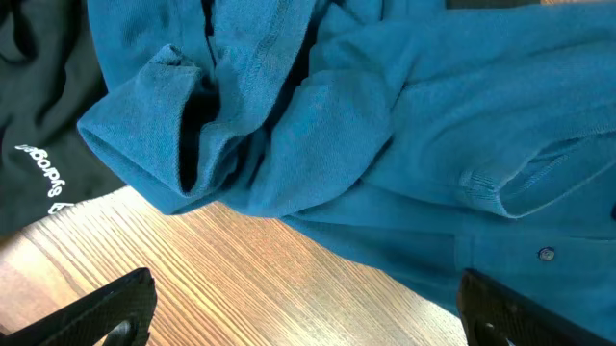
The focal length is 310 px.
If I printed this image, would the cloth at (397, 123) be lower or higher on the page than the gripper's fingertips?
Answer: higher
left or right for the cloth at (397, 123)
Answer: right
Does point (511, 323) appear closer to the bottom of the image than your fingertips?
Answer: yes
